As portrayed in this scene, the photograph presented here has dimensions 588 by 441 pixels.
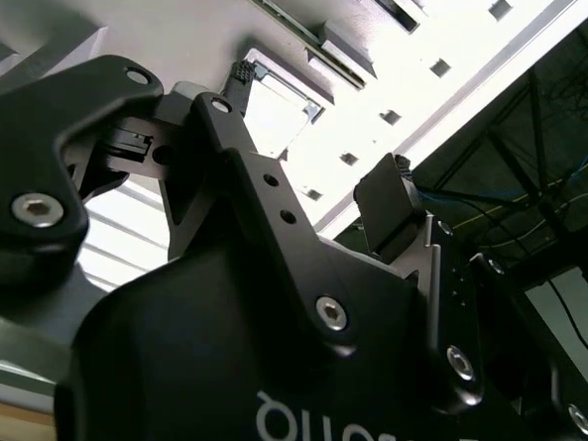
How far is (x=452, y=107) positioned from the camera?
0.804 feet

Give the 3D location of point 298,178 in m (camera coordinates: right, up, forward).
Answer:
(0.004, 0.030, 0.285)

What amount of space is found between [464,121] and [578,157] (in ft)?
4.266

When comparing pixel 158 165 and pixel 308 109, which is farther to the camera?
pixel 308 109

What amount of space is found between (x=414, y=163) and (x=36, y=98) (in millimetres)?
240

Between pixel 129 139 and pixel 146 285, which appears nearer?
pixel 146 285

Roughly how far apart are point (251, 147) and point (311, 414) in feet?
0.216

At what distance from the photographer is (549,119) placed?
1.172 metres

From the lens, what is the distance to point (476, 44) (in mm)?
221

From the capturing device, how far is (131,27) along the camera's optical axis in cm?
20.4

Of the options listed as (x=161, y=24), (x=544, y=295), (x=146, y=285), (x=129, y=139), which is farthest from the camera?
(x=544, y=295)

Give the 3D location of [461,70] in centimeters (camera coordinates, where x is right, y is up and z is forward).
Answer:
(9.9, 8.8, 23.1)

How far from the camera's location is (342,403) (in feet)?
0.219

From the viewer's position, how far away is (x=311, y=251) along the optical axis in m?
0.080

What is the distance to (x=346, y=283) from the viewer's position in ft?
0.290

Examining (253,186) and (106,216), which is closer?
(253,186)

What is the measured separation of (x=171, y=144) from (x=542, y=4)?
21.5 cm

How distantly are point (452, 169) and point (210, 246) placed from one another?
4.220 feet

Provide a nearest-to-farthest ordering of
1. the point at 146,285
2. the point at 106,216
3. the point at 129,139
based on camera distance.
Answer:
the point at 146,285, the point at 129,139, the point at 106,216

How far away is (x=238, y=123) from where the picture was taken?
109 millimetres

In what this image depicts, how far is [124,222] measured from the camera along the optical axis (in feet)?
1.002

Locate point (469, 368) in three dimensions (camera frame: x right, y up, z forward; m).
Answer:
(0.035, -0.029, 0.079)

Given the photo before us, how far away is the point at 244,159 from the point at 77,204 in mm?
38
